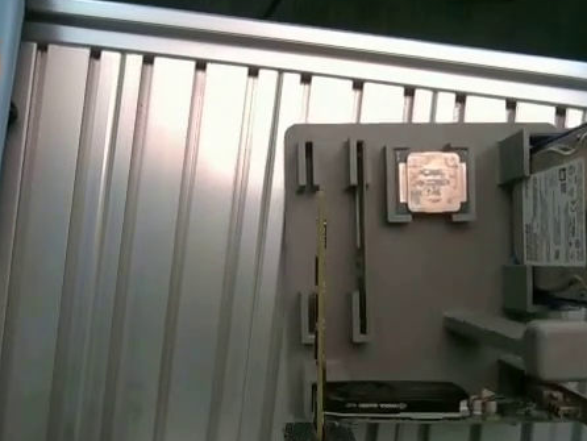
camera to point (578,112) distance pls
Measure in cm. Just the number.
40.3

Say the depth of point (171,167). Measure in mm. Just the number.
390

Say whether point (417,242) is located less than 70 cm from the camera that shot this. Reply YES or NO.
YES

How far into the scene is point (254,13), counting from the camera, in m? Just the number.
1.256

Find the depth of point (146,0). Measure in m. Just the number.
1.251

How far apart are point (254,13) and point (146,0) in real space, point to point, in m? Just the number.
0.255

